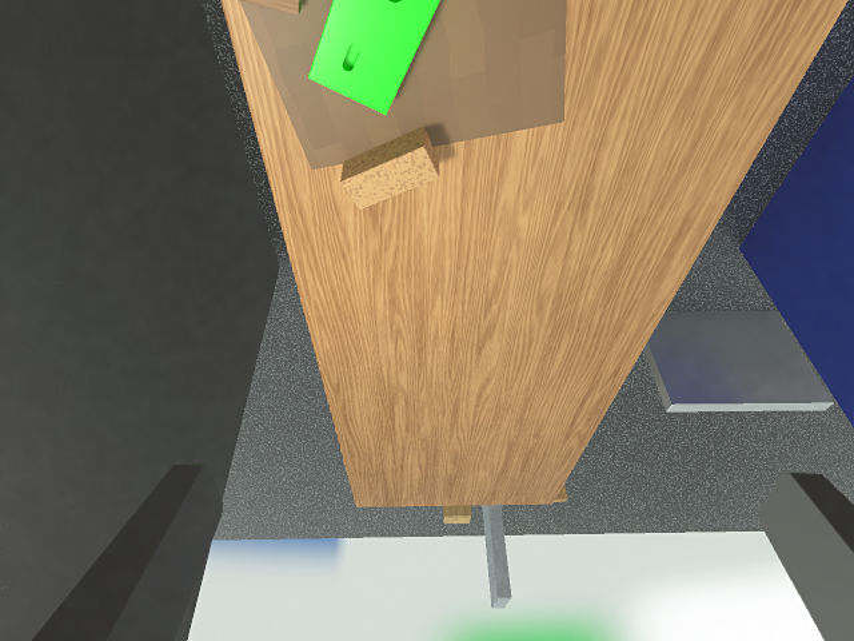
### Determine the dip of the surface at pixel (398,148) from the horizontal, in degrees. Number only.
89

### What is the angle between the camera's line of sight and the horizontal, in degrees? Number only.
40

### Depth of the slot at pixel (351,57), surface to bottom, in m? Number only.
0.010

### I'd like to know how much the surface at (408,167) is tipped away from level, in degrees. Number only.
0

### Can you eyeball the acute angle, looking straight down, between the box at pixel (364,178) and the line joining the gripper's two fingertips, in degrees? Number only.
24

